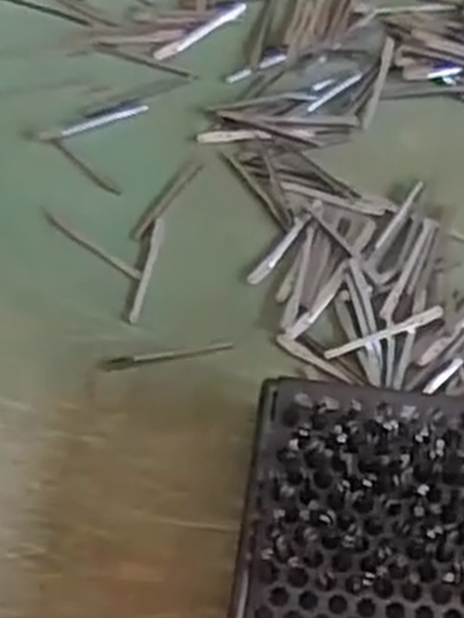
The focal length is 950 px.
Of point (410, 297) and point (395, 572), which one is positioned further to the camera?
point (410, 297)

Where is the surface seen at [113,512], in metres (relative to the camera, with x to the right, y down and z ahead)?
(-0.058, 0.101, 0.465)

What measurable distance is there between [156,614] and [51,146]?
0.281 meters

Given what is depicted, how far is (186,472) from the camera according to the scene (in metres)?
0.474

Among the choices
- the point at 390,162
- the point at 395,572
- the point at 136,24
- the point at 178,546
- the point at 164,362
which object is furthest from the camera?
the point at 136,24

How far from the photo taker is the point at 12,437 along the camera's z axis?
480mm

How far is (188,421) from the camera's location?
1.602 feet

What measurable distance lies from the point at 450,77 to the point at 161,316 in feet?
0.772

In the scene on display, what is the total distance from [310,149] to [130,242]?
0.118 metres

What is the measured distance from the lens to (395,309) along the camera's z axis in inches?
19.99

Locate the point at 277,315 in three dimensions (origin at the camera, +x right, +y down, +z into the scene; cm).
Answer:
(2.5, 0.4, 51.2)

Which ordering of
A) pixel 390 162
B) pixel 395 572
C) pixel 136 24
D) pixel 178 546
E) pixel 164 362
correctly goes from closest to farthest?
pixel 395 572 → pixel 178 546 → pixel 164 362 → pixel 390 162 → pixel 136 24

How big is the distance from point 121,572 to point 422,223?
25.3 cm

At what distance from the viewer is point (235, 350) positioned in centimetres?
50.5

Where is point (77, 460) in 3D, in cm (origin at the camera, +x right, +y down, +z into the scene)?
(-7.7, 7.7, 47.8)

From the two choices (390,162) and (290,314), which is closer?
(290,314)

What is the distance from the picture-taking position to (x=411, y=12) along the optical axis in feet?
2.016

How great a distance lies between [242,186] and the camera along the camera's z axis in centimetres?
55.3

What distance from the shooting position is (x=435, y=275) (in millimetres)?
519

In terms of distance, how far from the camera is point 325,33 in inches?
24.13

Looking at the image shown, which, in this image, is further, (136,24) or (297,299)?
(136,24)

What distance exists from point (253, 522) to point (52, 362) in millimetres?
164

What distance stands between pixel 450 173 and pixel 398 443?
0.715 ft
